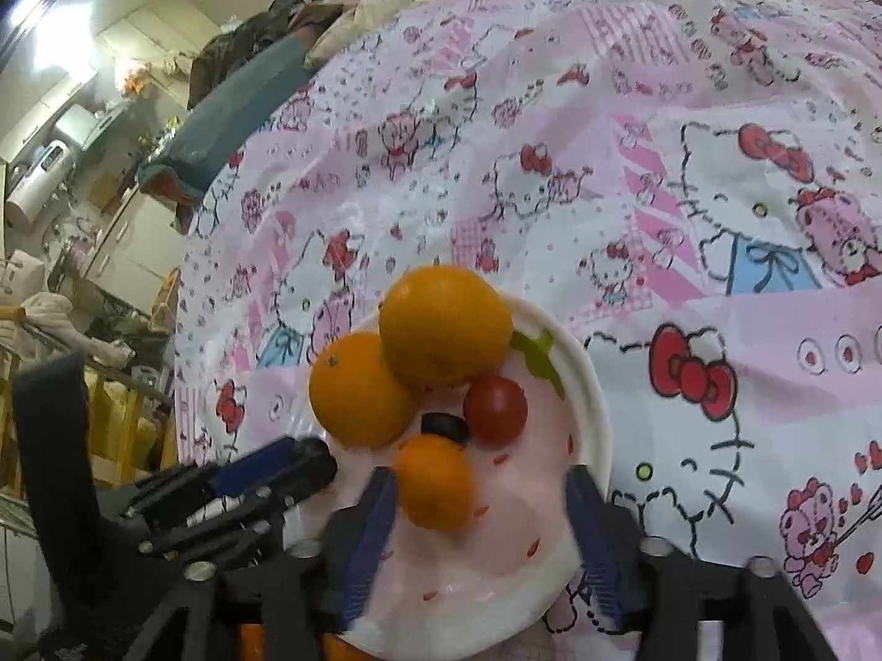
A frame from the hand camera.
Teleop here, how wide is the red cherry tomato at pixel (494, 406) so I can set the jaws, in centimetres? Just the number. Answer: 3
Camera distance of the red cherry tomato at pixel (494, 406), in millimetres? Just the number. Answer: 174
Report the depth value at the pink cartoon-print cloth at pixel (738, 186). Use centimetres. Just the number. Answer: 16
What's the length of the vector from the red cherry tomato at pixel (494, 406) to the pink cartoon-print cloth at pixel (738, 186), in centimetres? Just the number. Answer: 18
